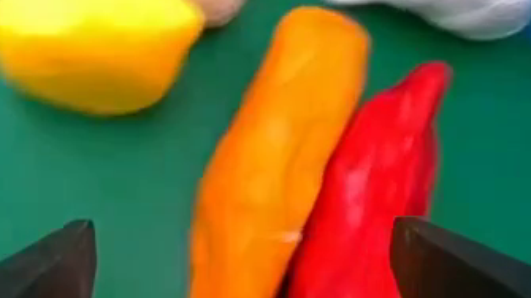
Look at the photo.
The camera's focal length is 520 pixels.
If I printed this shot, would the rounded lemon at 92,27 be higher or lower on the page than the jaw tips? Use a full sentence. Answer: The rounded lemon at 92,27 is higher in the shot.
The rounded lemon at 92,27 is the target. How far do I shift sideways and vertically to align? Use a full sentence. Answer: To face the rounded lemon at 92,27 head-on, the hand should translate 4.0 centimetres left and 3.8 centimetres up.
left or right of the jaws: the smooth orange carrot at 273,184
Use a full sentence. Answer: Relative to the gripper, the smooth orange carrot at 273,184 is on the right.
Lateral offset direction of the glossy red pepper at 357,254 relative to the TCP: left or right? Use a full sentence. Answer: Aligning the TCP with the glossy red pepper at 357,254 requires a shift to the right.
